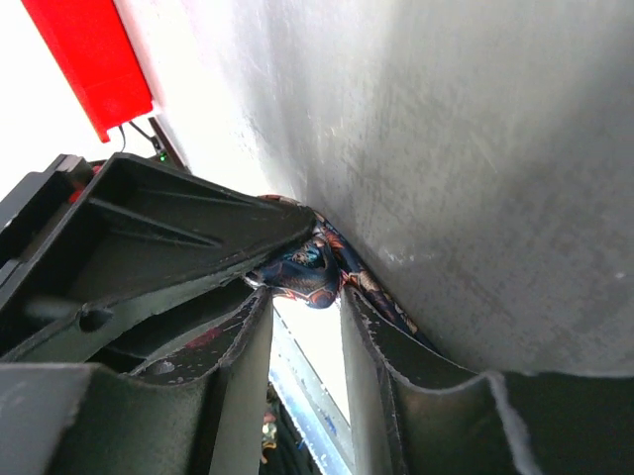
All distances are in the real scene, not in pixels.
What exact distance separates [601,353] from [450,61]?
56 millimetres

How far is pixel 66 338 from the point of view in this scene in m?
0.116

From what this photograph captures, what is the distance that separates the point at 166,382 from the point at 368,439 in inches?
1.83

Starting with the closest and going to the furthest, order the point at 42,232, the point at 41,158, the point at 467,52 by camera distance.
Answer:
the point at 467,52 < the point at 42,232 < the point at 41,158

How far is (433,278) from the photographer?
0.332 ft

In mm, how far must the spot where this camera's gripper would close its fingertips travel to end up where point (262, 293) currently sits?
23

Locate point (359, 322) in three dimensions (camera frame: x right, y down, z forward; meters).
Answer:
(0.011, 0.022, 0.105)

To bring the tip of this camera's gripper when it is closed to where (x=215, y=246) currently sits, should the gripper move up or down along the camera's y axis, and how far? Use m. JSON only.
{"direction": "up", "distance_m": 0.018}

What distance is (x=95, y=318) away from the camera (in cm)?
12.0

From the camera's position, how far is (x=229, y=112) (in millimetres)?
202

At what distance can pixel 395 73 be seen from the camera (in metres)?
0.079

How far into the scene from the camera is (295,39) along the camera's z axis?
0.108 meters

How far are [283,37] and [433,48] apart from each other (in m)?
0.061

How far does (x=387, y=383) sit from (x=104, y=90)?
0.497 metres

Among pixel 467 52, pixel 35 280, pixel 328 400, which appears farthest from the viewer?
pixel 328 400

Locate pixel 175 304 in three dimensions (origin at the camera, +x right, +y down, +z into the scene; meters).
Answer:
(-0.049, 0.022, 0.135)

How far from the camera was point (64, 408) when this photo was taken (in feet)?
0.104

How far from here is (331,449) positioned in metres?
0.439

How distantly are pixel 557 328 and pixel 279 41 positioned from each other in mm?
105

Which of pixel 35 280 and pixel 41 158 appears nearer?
pixel 35 280

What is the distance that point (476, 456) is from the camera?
38 millimetres

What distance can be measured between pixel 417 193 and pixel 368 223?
31mm

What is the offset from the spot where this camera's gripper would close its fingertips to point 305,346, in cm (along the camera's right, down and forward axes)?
(-0.6, 6.7, 17.0)

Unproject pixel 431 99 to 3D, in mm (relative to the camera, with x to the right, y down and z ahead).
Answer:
(22, -27, 73)

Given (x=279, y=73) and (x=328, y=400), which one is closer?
(x=279, y=73)

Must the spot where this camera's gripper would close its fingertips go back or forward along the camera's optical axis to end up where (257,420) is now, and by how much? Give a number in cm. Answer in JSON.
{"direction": "back", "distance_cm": 4.5}

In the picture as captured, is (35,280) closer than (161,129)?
Yes
